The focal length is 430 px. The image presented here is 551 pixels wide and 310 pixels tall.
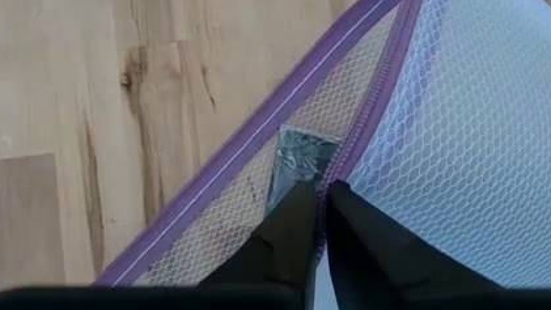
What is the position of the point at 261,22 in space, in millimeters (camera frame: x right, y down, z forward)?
(-9, -78, 247)

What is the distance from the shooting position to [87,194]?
0.821ft

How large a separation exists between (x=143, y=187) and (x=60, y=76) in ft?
0.276

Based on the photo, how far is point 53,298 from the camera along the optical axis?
0.114 feet

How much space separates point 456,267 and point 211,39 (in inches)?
8.39

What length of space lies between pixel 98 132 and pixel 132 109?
0.024 metres

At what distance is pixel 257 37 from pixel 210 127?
60mm

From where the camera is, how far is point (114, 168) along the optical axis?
25.0 centimetres

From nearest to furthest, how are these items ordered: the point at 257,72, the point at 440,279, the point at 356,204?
the point at 440,279, the point at 356,204, the point at 257,72

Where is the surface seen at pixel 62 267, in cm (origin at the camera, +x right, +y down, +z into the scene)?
(-12.3, 6.5, 25.0)

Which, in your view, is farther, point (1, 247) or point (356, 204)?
point (1, 247)

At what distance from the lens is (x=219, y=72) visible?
0.248 metres

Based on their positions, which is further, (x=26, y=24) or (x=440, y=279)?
(x=26, y=24)

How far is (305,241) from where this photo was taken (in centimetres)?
7.3

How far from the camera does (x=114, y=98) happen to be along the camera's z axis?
0.251 m

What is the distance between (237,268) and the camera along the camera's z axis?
0.208 feet

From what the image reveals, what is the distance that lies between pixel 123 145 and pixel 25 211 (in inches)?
2.74

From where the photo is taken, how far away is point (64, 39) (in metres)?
0.253

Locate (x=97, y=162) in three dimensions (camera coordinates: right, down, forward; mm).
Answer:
(-105, 4, 250)

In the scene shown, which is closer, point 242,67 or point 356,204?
point 356,204

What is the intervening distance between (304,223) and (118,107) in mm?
201

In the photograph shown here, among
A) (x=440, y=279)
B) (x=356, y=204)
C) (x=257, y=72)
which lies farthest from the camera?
(x=257, y=72)

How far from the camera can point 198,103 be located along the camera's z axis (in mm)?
248
